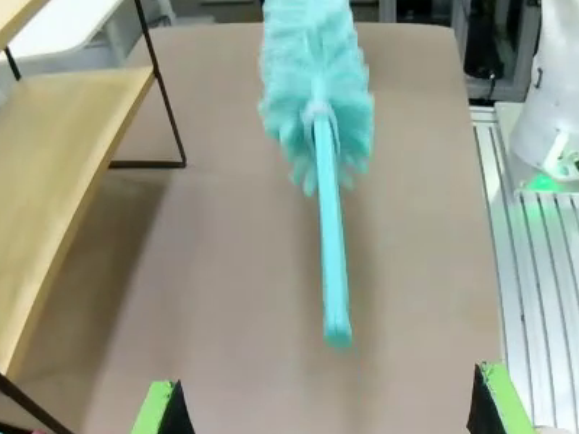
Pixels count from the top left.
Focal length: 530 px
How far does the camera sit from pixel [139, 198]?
Approximately 67.6 centimetres
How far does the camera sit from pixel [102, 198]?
Approximately 68.3 centimetres
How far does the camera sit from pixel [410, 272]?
Approximately 56.4 centimetres
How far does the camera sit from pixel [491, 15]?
Approximately 228.6 centimetres
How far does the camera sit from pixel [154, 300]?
Approximately 56.9 centimetres
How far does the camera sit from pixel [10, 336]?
Approximately 36.0 centimetres
